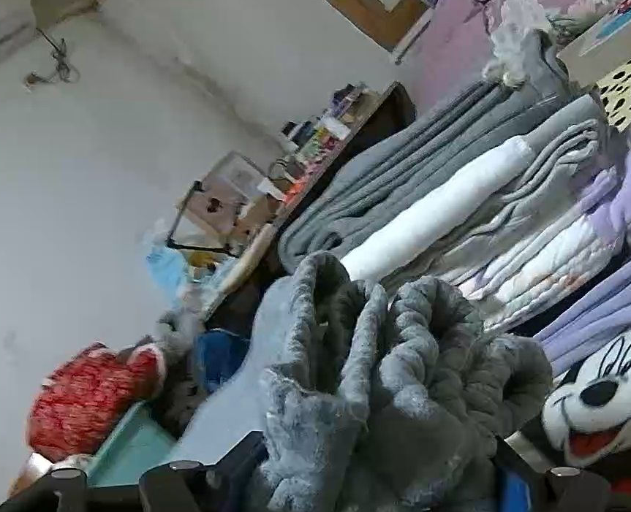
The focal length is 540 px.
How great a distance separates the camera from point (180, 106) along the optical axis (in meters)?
2.130

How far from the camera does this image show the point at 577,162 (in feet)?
0.968

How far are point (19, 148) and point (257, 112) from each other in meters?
0.948

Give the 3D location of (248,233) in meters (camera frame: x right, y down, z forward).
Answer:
(-0.230, -0.079, 1.855)

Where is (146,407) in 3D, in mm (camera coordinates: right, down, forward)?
(-398, 340, 1191)

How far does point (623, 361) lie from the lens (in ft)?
0.924

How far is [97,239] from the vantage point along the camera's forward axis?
175.5 cm

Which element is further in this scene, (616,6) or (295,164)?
(295,164)

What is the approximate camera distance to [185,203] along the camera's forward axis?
1.785m

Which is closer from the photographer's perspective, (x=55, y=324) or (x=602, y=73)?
(x=602, y=73)

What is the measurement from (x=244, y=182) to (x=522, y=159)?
5.929 feet

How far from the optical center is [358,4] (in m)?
1.648

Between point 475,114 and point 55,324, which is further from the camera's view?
point 55,324

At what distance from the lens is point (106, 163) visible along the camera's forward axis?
6.205ft

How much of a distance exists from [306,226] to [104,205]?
1.581m

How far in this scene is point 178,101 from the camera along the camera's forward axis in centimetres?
213.9

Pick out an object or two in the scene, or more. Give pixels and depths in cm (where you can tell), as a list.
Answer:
- cluttered desk (308, 160)
- grey fleece garment (389, 379): 11.4 cm

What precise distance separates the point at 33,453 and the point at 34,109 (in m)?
1.266
